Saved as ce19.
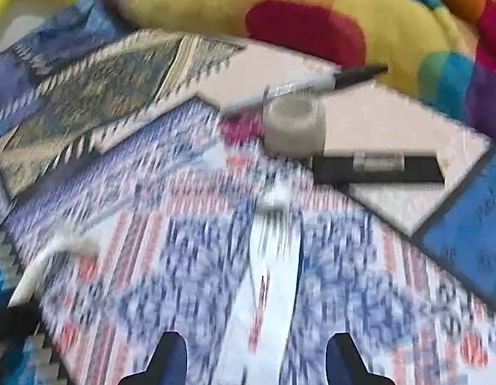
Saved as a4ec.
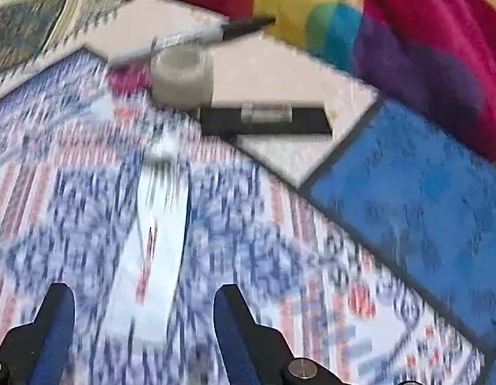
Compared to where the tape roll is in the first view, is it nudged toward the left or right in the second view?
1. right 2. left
2
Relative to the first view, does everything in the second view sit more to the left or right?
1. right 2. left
2
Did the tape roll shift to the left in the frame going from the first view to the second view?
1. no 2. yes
2
